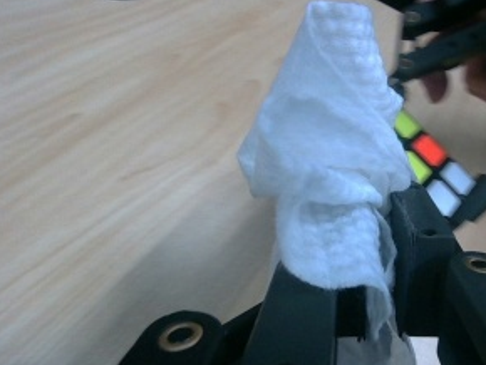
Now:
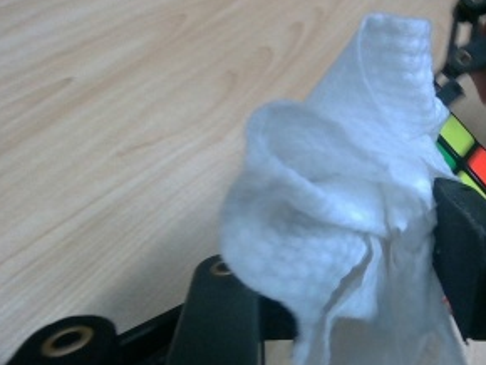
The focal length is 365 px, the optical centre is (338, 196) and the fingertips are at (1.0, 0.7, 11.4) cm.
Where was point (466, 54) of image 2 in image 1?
[410, 61]
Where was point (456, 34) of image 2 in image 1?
[402, 48]
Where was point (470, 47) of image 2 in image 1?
[412, 56]
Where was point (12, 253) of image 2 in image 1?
[29, 268]
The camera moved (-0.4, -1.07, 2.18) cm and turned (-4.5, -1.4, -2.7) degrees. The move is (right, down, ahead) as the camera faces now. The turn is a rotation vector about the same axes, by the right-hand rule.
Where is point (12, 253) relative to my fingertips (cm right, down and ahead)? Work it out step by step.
Match in image 1: (29, 268)
Lens distortion: small
Corrected for the turn = (29, 268) rotated by (4.5, 1.4, 2.7) degrees = (45, 224)
Shift in x = 45 - 12 = 33 px
Pixels from centre = 45 - 338 = -293 px
Depth = (focal length · move right - pixels from centre · move ahead) / shift = (365 · (-0.4) - (-293) · 2.18) / 33 = (-146 - (-638.74)) / 33 = 492.74 / 33 = 14.9 cm
Right of the camera ≈ -13.5 cm
Down from the camera ≈ 2.4 cm
Offset = (right, down, depth) - fingertips = (-13.5, 2.4, 14.9) - (1.0, 0.7, 11.4) = (-14.5, 1.7, 3.5) cm
If I closed now, would that point be between the fingertips? no
